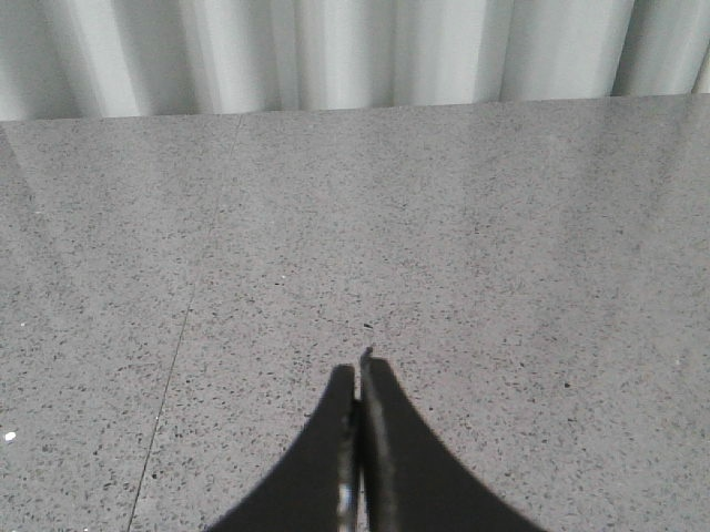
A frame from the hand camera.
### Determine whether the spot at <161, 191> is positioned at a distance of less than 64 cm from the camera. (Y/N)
Y.

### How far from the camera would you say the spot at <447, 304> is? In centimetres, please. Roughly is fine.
That's 38 cm.

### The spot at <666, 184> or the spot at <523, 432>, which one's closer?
The spot at <523, 432> is closer.

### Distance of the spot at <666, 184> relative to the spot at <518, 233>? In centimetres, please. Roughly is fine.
17 cm

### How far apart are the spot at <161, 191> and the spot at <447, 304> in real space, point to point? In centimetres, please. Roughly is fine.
My estimate is 29 cm.

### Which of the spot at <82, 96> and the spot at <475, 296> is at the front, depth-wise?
The spot at <475, 296> is closer.

